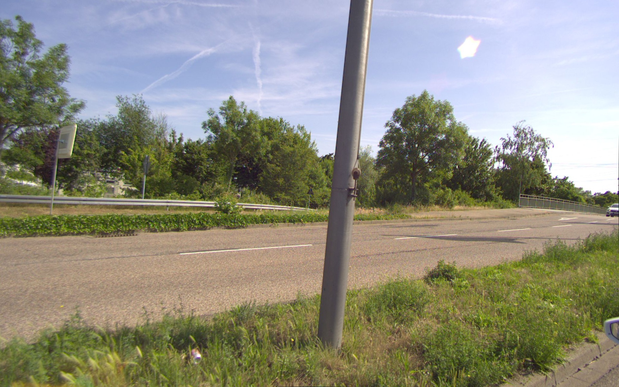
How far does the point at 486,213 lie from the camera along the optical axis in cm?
2056

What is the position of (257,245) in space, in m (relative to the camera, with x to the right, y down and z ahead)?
(-1.28, 1.12, 7.43)

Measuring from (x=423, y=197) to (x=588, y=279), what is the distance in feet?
54.8

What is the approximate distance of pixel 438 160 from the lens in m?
20.6

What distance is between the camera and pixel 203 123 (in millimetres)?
21394

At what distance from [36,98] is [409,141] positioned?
789 inches

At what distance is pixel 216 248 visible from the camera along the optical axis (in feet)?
22.8

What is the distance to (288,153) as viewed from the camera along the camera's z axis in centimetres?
3118

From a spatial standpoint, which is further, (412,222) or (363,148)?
(363,148)

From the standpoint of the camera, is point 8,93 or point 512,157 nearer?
point 8,93

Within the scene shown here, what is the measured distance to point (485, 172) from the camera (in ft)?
96.6

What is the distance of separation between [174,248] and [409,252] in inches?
203

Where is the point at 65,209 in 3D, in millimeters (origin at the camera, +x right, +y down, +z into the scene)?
(-11208, 589, 14461)

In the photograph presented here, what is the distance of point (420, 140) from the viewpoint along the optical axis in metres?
19.9

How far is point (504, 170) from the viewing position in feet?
108

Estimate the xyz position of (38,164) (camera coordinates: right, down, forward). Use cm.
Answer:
(-2612, -284, 3030)

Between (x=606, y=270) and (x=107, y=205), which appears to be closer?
(x=606, y=270)

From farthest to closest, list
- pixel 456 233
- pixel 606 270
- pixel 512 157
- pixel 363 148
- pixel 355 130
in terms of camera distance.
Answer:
pixel 363 148, pixel 512 157, pixel 456 233, pixel 606 270, pixel 355 130

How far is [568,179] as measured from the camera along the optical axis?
161ft

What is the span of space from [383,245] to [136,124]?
117ft

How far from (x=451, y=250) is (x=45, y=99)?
17.8 meters

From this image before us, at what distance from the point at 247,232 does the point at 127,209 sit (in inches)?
393

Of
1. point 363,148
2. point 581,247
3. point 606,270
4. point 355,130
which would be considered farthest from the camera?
point 363,148
